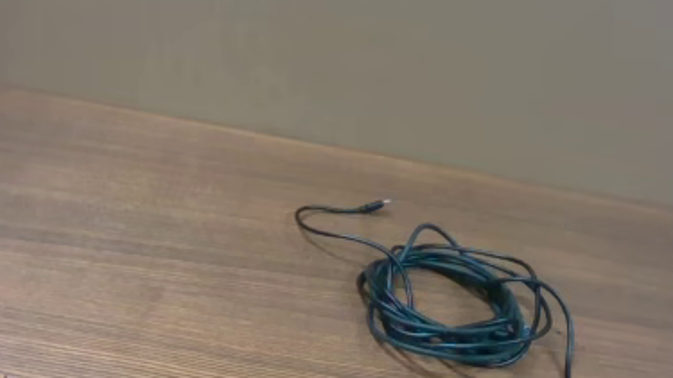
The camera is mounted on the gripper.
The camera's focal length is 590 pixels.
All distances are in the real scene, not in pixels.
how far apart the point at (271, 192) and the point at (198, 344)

Around 20.1 cm

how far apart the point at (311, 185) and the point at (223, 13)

Around 19.1 cm

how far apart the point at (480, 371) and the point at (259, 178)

Around 26.3 cm

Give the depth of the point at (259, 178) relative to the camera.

Around 53.2 cm

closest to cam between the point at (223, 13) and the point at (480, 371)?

The point at (480, 371)

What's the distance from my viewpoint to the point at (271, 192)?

Around 51.3 cm

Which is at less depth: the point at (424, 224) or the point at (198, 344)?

The point at (198, 344)

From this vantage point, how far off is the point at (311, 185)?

Around 53.8 cm

